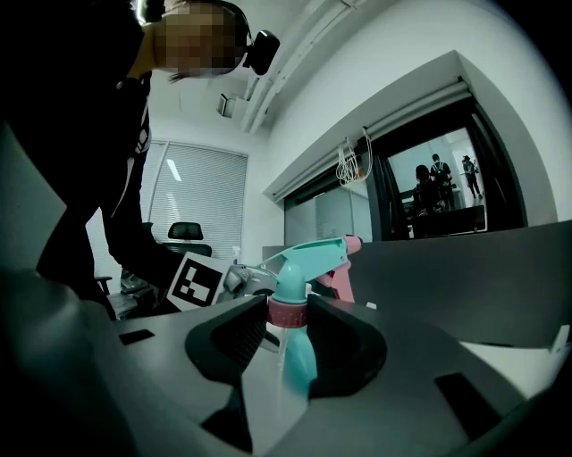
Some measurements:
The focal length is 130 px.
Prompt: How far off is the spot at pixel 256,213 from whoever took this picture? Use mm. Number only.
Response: 1656

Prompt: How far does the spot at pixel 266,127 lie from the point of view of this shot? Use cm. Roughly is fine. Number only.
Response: 183

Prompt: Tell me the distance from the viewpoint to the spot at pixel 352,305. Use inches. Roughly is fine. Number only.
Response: 3

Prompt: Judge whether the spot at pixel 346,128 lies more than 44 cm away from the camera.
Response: yes

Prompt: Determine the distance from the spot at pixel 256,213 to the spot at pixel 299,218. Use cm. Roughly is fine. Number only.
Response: 58

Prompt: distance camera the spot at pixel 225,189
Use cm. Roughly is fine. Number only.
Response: 150

